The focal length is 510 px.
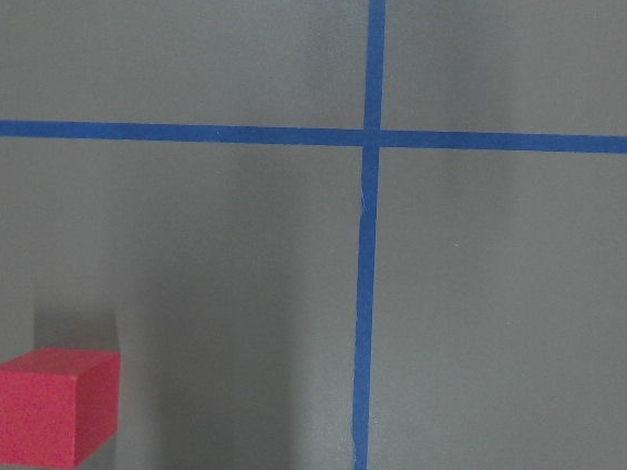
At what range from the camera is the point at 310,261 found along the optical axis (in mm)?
311

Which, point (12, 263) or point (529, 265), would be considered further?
point (12, 263)

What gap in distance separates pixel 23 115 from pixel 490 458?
14.10 inches

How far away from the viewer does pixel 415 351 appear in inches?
12.17

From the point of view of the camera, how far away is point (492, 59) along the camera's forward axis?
0.985ft

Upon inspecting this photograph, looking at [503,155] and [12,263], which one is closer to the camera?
[503,155]

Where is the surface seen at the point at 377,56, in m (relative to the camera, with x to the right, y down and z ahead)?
(0.038, -0.107, 0.304)

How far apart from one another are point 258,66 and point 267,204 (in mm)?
84

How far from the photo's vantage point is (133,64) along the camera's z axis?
0.314 meters

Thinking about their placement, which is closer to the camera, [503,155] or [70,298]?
[503,155]

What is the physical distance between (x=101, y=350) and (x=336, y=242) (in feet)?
0.532

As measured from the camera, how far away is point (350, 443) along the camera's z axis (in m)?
0.314

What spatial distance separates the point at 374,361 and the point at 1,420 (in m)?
0.206

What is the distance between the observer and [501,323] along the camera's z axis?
305 millimetres

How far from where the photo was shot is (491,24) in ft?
0.982

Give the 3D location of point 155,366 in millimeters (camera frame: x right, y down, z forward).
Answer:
(-99, 82, 320)

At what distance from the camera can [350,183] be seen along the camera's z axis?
1.011 feet

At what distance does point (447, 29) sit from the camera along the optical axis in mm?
301

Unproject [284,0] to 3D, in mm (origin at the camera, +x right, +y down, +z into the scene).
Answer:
(-17, -142, 307)

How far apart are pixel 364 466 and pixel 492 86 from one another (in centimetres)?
24.5

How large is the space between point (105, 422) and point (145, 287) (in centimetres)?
8.2
